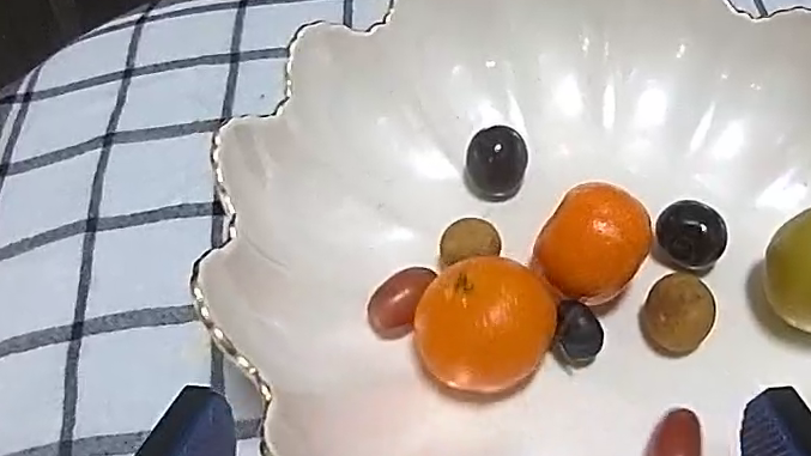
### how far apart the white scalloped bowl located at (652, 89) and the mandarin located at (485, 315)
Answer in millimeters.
154 mm

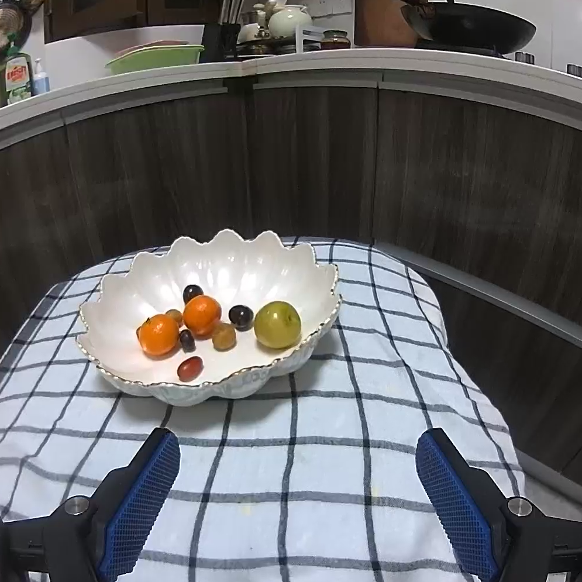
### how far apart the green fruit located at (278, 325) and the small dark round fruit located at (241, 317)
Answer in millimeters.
61 mm

